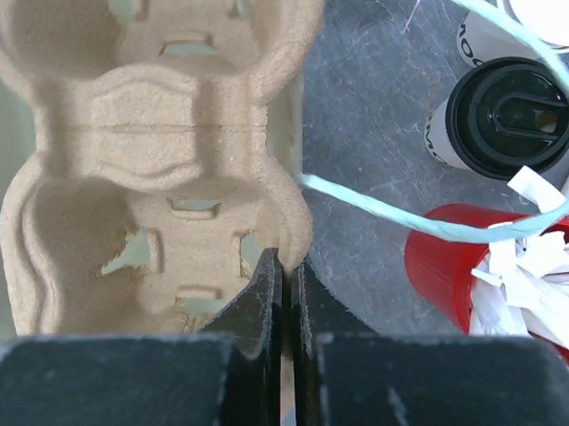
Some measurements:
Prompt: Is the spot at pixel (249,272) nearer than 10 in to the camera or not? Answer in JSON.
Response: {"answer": true}

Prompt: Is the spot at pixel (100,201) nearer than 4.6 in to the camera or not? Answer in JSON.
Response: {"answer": false}

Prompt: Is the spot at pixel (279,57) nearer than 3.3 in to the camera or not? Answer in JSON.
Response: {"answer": false}

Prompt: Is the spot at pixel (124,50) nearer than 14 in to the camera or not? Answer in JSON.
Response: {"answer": true}

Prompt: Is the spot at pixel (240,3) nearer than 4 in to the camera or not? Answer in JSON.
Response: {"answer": false}

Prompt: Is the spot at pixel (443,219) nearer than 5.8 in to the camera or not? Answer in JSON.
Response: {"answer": false}

